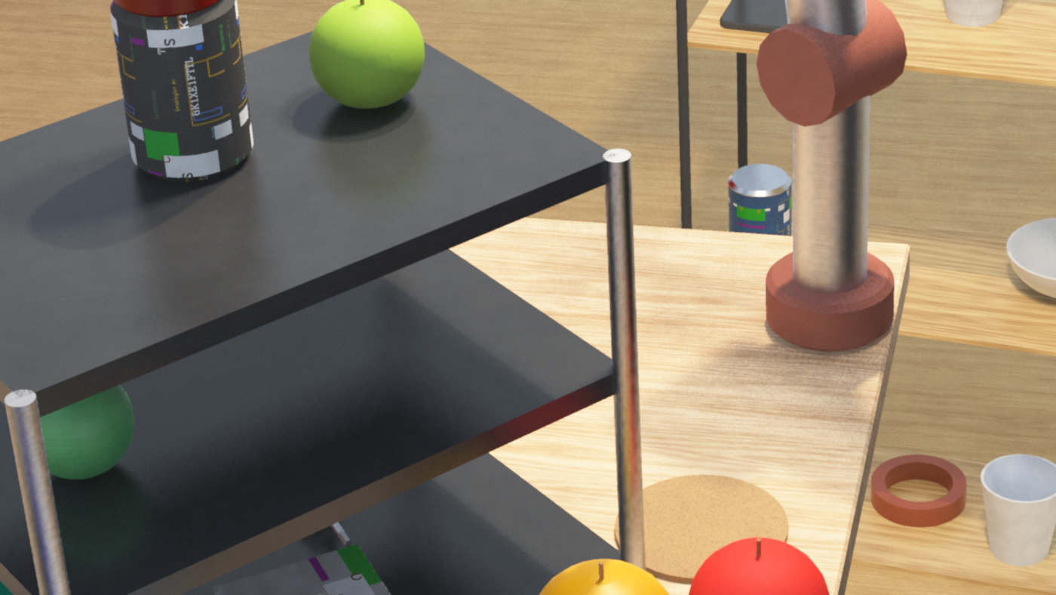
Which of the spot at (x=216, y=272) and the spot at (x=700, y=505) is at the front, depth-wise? spot at (x=216, y=272)
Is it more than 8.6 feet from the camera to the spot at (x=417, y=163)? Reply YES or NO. NO
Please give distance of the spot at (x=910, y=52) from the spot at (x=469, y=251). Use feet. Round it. 3
